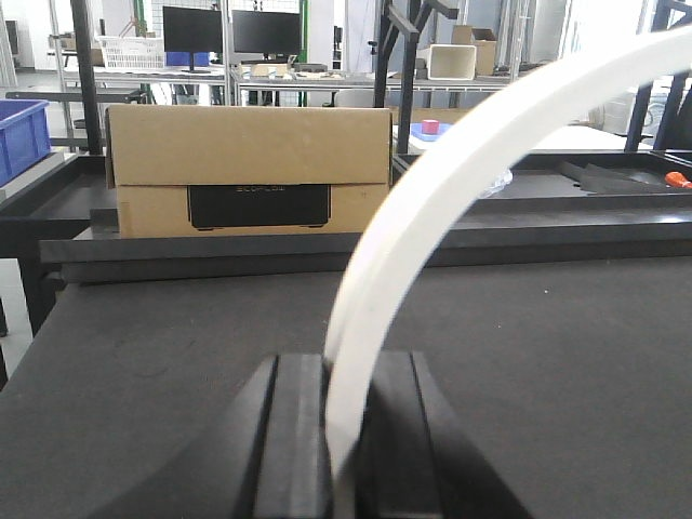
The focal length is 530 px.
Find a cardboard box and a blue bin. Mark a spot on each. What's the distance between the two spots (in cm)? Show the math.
Cardboard box: at (198, 170), depth ≈ 85.5 cm
Blue bin: at (25, 141), depth ≈ 147.4 cm
Gap in the image plane ≈ 65.5 cm
Depth gap = 147.4 - 85.5 = 61.9 cm
Distance = √(gap in the image plane² + depth gap²) = √(65.5² + 61.9²) = 90.1 cm
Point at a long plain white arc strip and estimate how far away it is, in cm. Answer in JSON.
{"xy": [508, 124], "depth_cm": 8.4}
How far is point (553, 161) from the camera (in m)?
1.949
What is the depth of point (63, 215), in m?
1.347
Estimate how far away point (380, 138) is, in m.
0.898
